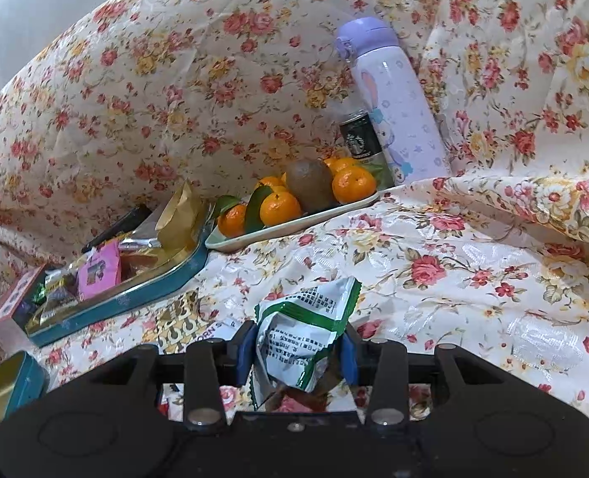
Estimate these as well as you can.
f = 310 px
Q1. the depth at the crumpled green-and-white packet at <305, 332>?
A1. Roughly 12.5 cm from the viewpoint.

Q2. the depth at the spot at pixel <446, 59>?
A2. Roughly 25.9 cm from the viewpoint.

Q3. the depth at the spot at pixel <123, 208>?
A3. Roughly 44.2 cm from the viewpoint.

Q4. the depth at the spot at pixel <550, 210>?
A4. Roughly 12.4 cm from the viewpoint.

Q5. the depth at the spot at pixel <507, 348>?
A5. Roughly 11.3 cm from the viewpoint.

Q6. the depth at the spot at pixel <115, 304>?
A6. Roughly 28.8 cm from the viewpoint.

